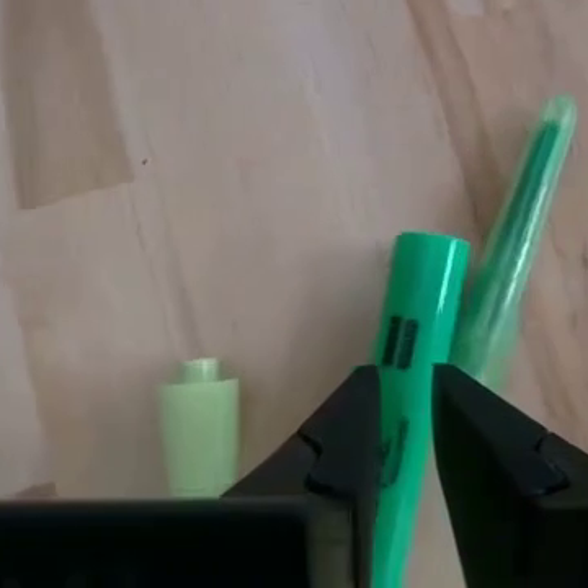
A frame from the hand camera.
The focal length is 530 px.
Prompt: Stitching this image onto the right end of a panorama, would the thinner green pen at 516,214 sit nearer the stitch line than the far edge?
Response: No.

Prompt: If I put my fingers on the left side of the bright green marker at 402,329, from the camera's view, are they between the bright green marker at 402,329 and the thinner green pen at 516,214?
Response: No.

